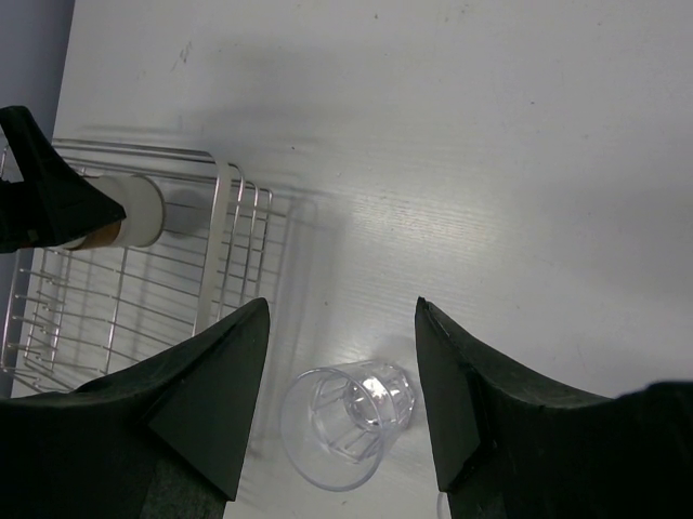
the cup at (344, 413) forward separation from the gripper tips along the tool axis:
54 mm
